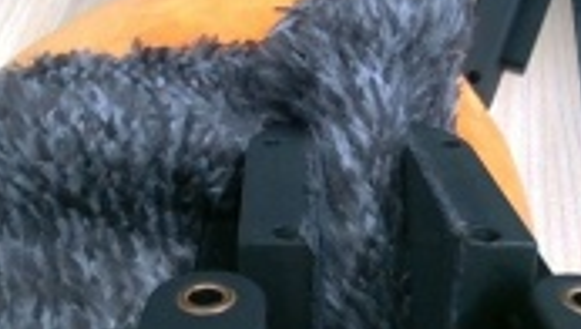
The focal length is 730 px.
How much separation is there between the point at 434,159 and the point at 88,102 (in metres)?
0.05

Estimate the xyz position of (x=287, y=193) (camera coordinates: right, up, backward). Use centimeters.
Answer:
(0.0, -0.3, -8.4)

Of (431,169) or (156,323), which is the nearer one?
(156,323)

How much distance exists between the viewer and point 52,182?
9.8cm

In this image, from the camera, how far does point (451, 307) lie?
0.255 feet

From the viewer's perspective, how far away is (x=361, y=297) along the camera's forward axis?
9.4 cm

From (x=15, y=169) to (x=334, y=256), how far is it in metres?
0.04

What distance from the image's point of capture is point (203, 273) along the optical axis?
7.4 centimetres

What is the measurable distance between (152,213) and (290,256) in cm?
2.9

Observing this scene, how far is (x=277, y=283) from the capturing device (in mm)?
76

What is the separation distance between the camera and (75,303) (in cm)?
9.5

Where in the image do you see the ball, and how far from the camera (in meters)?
(183, 11), 0.137 meters

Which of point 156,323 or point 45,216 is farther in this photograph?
point 45,216

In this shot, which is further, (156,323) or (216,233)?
(216,233)

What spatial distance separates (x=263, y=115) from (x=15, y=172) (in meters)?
0.03

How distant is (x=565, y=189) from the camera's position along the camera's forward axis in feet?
0.85

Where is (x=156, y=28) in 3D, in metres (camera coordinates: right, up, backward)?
(-0.025, 0.026, -0.137)

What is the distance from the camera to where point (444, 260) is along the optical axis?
0.260 ft
